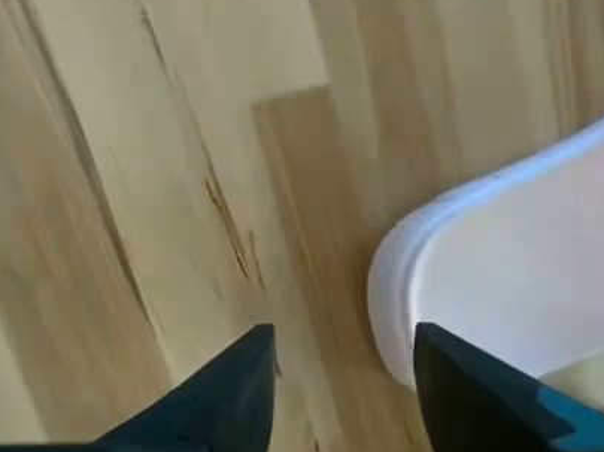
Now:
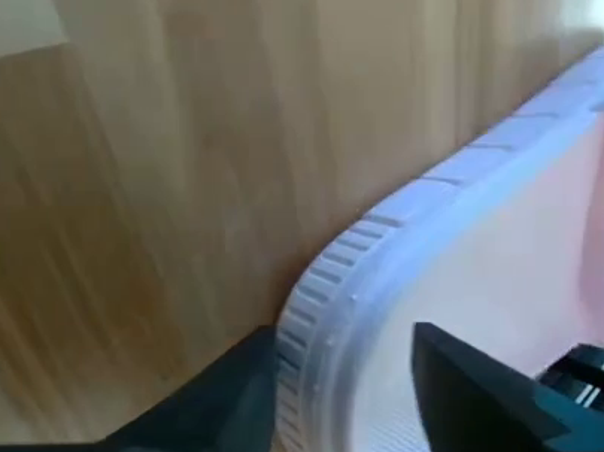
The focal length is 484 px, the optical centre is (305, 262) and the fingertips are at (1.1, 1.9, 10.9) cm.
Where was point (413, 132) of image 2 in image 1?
[521, 132]
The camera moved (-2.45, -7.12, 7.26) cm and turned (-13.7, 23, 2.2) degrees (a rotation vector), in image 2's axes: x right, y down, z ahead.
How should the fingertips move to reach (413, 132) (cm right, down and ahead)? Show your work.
Same point in image 1: (521, 132)
Lens distortion: small
With the camera's turn undone = (521, 132) rotated by (13.7, -23, -2.2) degrees = (316, 10)
Disparity in y = 10 - 132 = -122 px
Pixels from centre = 10 - 262 = -252 px
Depth = (focal length * move down - pixels from centre * move ahead) / disparity = (484 * (-7.12) - (-252) * 7.26) / (-122) = (-3446.08 - (-1829.52)) / (-122) = -1616.56 / (-122) = 13.3 cm
Right of the camera = (x - centre x) * depth / focal length = (413 - 305) * 13.3 / 484 = 3.0 cm
Down from the camera = (y - centre y) * depth / focal length = (132 - 262) * 13.3 / 484 = -3.6 cm
Offset = (right, down, depth) - fingertips = (3.0, -3.6, 13.3) - (1.1, 1.9, 10.9) = (1.9, -5.5, 2.4) cm
Between the fingers? no
